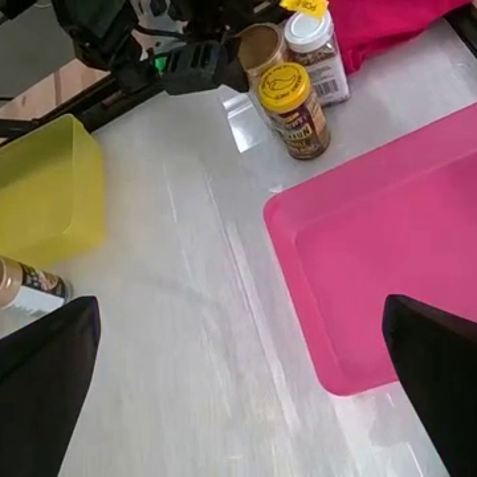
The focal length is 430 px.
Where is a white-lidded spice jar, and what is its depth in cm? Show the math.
Location: (308, 33)
Edge pixels: (297, 62), (340, 51)
Span in the image = sqrt((340 - 297)^2 + (62 - 51)^2) = 44 px
True span ≈ 4.2 cm
Depth = focal length * true span / span in the image = 430 * 4.2 / 44 = 41.0 cm
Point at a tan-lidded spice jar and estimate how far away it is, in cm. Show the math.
Location: (13, 286)
Edge pixels: (14, 311), (26, 266)
Span in the image = sqrt((26 - 14)^2 + (311 - 266)^2) = 47 px
True span ≈ 5.3 cm
Depth = focal length * true span / span in the image = 430 * 5.3 / 47 = 48.5 cm
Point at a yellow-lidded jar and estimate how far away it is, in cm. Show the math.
Location: (286, 94)
Edge pixels: (272, 120), (319, 102)
Span in the image = sqrt((319 - 272)^2 + (120 - 102)^2) = 50 px
True span ≈ 4.7 cm
Depth = focal length * true span / span in the image = 430 * 4.7 / 50 = 40.4 cm
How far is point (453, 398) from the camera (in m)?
0.081
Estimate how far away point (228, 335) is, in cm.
45.0
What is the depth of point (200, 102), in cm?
58.2
